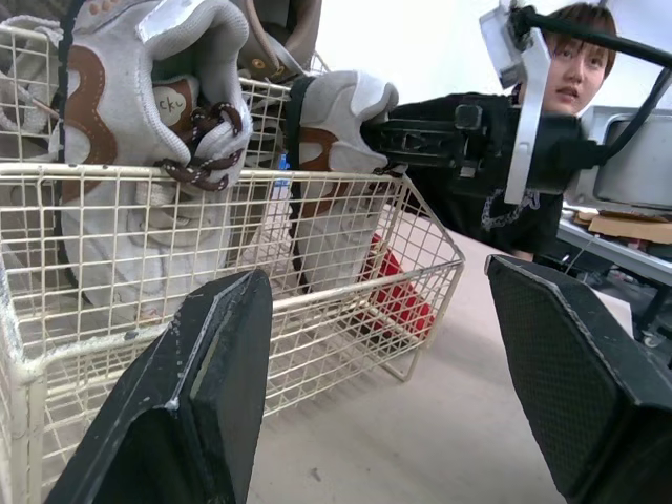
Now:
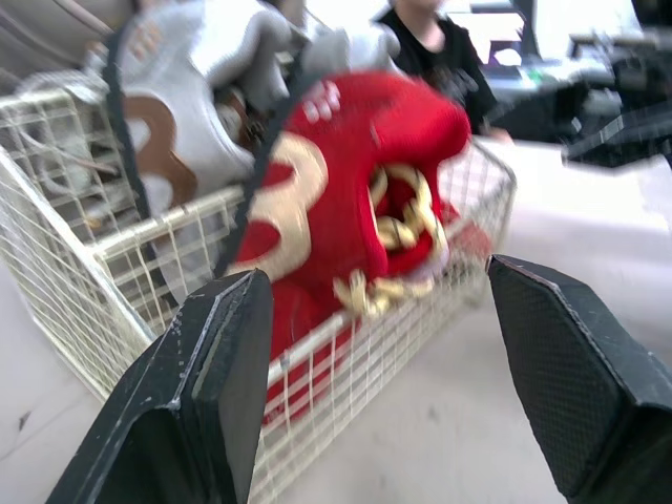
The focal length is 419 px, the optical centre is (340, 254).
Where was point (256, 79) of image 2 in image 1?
[211, 71]
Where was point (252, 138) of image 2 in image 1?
[193, 125]
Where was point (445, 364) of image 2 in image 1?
[344, 427]
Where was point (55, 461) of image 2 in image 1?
out of view
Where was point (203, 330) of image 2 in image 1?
on the gripper
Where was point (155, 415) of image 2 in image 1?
on the gripper
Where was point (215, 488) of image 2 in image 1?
on the gripper
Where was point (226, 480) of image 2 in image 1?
on the gripper
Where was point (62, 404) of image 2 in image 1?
out of view
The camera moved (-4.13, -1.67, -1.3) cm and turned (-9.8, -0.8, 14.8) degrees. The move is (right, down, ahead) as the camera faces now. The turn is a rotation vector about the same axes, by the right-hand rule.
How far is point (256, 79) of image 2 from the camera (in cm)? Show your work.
Match in image 1: (211, 71)
Lens distortion: small
Corrected for the turn = (211, 71) rotated by (9.8, 0.8, -14.8) degrees = (151, 23)
Shift in x = 151 − 256 = -105 px
Pixels from centre = 151 − 340 = -189 px
Depth = (focal length × move right − pixels from centre × move ahead) / shift = (419 × (-4.13) − (-189) × (-1.3)) / (-105) = (-1730.47 − 245.7) / (-105) = -1976.17 / (-105) = 18.8 cm
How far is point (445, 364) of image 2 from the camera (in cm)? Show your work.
Match in image 1: (344, 427)
Lens distortion: small
Corrected for the turn = (344, 427) rotated by (9.8, 0.8, -14.8) degrees = (382, 342)
Shift in x = 382 − 445 = -63 px
Pixels from centre = 382 − 340 = 42 px
Depth = (focal length × move right − pixels from centre × move ahead) / shift = (419 × (-4.13) − 42 × (-1.3)) / (-63) = (-1730.47 − (-54.6)) / (-63) = -1675.87 / (-63) = 26.6 cm
